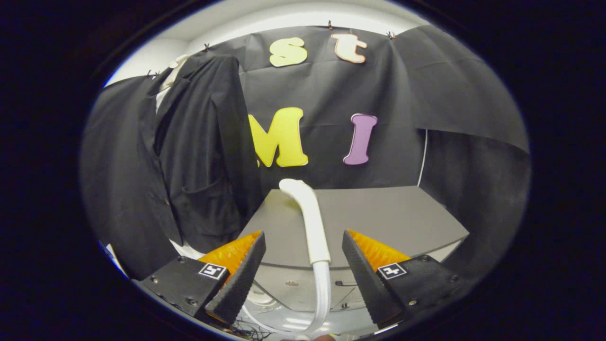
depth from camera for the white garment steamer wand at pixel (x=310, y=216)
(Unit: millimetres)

About 299 millimetres

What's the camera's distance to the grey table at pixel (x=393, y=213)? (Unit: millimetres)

About 340 millimetres

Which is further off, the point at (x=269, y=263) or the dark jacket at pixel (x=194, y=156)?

The dark jacket at pixel (x=194, y=156)

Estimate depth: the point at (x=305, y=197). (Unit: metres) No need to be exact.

About 0.35 metres

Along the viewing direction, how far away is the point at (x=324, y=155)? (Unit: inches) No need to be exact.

About 30 inches

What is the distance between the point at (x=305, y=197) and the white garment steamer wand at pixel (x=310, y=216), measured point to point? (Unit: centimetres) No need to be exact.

About 6 centimetres

